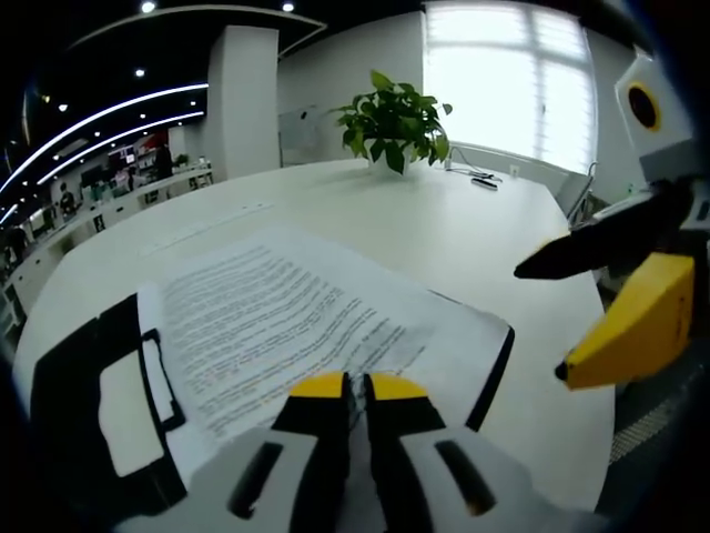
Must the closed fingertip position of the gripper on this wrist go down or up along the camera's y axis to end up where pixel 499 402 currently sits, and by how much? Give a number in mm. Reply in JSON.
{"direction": "down", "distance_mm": 23}

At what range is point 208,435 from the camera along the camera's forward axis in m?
0.076

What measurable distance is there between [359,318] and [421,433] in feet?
0.342

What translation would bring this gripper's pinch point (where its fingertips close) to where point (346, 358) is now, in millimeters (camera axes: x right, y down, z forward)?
(-10, -5, 12)

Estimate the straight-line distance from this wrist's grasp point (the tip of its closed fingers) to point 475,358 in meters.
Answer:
0.066

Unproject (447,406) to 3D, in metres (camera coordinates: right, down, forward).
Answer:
(0.045, 0.070, 0.094)

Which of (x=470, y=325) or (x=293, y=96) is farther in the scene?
(x=293, y=96)

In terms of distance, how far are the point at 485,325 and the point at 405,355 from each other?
0.062 meters

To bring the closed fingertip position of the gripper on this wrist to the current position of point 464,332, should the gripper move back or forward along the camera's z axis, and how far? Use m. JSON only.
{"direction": "forward", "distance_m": 0.020}

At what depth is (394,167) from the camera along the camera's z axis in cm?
62.2

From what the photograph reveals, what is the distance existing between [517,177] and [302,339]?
1.717m

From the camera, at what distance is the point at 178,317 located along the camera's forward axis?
5.83 inches

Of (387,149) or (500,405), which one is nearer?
(500,405)

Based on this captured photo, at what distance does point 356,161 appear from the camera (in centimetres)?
119.8

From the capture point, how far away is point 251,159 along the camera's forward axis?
7.595 ft

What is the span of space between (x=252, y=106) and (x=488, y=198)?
8.844ft

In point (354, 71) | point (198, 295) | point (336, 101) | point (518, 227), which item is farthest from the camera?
point (336, 101)

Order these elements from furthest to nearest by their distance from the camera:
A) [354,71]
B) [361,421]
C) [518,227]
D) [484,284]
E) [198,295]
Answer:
[354,71]
[518,227]
[484,284]
[198,295]
[361,421]

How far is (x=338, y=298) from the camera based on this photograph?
0.176 meters

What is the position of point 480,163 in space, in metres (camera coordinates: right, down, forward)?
(1.133, -0.942, 1.781)

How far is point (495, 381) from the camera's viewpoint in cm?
11.7

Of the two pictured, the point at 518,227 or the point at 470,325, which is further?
the point at 518,227

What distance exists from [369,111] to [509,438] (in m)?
0.793

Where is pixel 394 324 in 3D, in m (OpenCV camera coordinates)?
(0.024, 0.038, 0.149)

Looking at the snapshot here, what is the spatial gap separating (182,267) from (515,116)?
7.867 ft

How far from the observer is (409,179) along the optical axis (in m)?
0.697

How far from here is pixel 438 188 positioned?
59.9 cm
